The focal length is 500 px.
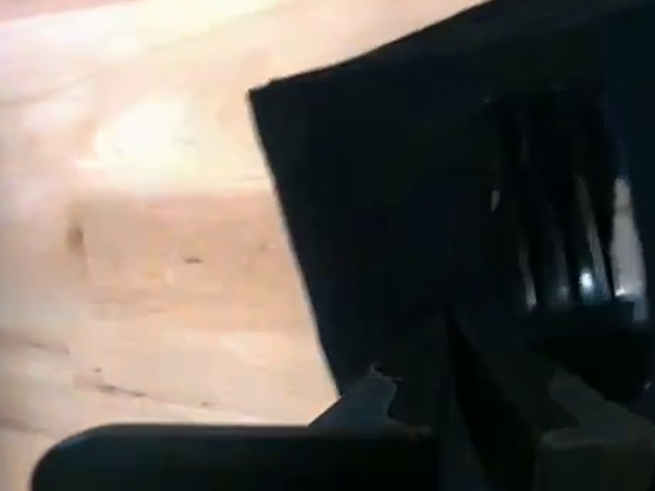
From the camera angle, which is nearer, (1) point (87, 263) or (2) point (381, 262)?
(2) point (381, 262)

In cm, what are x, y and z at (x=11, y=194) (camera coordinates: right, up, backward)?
(-10.0, 1.6, -17.1)

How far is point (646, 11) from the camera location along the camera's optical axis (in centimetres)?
8.3

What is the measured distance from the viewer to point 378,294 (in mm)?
119

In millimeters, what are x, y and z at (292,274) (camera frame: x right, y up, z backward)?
(-9, -7, -128)

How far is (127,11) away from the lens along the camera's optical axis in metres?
0.136

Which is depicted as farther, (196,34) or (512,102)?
(196,34)

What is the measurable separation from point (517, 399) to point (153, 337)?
0.396 feet

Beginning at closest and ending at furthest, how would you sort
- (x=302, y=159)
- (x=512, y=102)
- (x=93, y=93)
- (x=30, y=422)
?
(x=512, y=102) < (x=302, y=159) < (x=93, y=93) < (x=30, y=422)

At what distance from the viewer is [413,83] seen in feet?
0.346

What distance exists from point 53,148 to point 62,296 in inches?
1.83

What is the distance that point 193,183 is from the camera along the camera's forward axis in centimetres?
13.7

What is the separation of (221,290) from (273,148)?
0.042 meters

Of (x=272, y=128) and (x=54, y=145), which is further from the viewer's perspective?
(x=54, y=145)

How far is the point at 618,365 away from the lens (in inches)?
3.85

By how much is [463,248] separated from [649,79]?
49mm

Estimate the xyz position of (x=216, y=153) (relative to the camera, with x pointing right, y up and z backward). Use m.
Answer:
(-0.028, 0.024, -0.132)

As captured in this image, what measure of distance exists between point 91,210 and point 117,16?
2.18 inches

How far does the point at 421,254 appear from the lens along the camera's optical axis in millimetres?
112

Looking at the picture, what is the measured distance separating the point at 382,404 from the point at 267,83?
0.284ft

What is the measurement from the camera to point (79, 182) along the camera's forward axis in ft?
0.515

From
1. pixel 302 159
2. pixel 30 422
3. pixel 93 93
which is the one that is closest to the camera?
pixel 302 159

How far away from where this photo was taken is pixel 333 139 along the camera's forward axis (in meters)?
0.116
